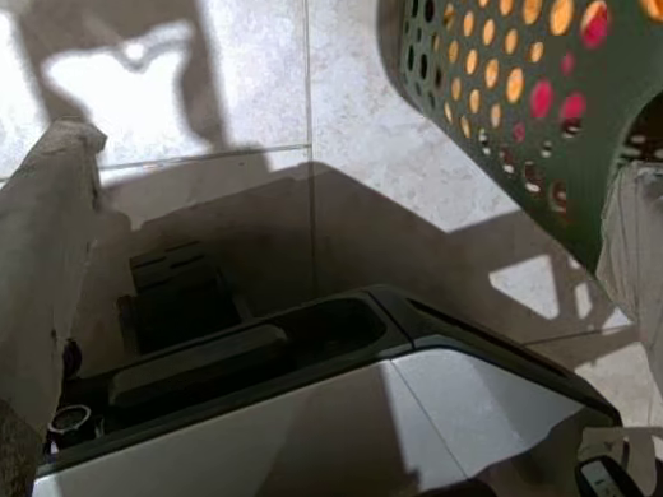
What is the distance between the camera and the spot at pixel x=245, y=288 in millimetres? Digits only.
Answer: 687
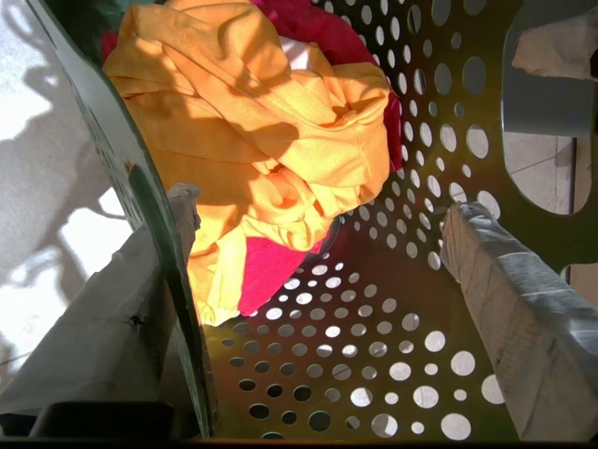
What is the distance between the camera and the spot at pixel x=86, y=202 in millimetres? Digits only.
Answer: 441
